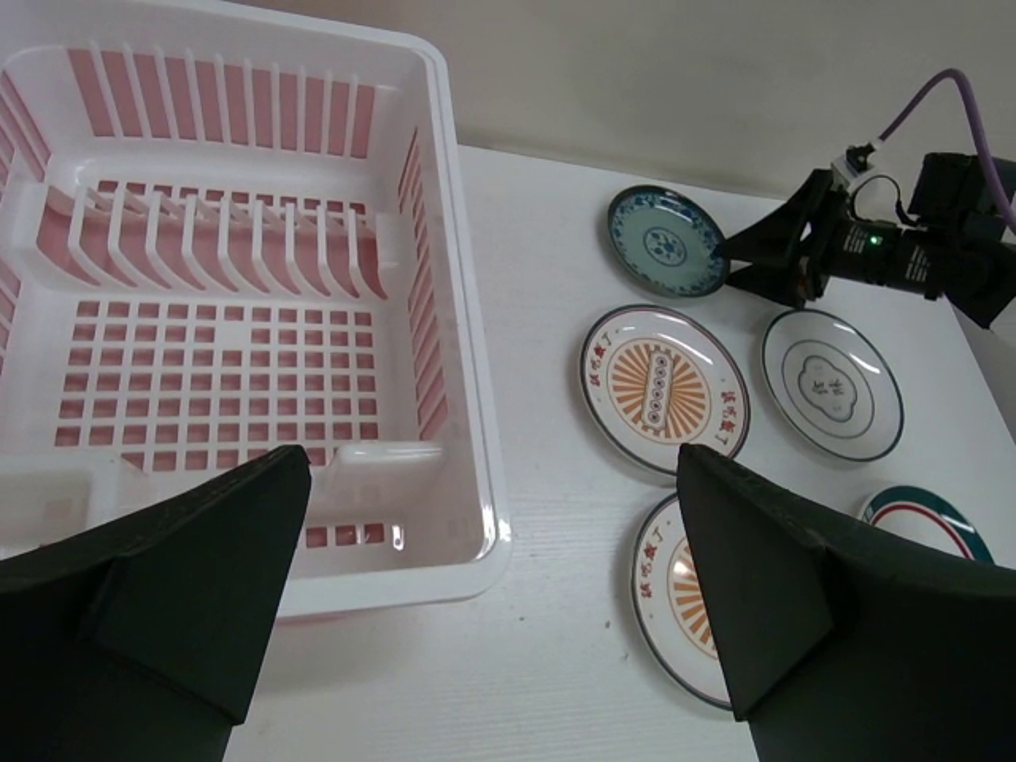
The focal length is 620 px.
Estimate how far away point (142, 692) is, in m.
0.08
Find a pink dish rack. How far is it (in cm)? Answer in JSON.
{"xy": [238, 261], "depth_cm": 49.8}
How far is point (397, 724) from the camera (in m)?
0.41
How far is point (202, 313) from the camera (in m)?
0.48
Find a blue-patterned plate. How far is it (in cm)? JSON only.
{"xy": [664, 238], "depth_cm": 68.9}
